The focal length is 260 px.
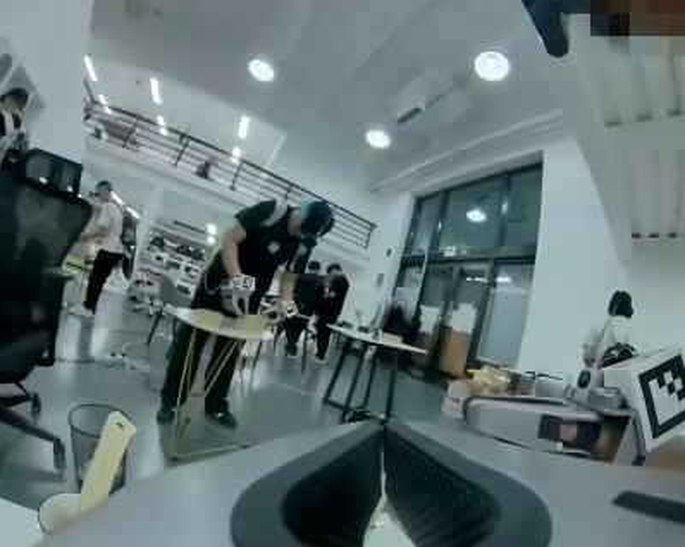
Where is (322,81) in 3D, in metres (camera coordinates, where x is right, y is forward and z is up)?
(-0.562, 5.255, 4.351)

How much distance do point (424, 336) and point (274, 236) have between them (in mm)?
4300

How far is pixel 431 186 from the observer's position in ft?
19.759

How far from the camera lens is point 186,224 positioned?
18.161 ft

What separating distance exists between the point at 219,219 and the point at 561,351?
6.873 meters

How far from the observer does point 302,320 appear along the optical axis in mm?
4126

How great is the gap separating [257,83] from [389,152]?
12.273 ft

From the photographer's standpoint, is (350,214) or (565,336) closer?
(565,336)

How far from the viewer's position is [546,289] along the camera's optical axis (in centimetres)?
292.3

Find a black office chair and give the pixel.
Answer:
(6, 276)

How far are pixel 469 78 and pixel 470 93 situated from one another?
0.335m

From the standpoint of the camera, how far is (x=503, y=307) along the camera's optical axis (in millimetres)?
3814

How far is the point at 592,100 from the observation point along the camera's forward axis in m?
0.963

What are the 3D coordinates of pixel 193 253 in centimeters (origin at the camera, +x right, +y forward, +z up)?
(-328.9, 549.0, 45.7)

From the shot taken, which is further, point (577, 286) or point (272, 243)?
point (577, 286)

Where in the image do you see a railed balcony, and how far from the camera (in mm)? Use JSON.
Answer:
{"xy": [203, 164], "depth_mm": 5690}

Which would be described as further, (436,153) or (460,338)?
(436,153)

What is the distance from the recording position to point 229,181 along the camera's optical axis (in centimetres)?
596.9

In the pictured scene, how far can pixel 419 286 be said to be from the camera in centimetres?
554.9
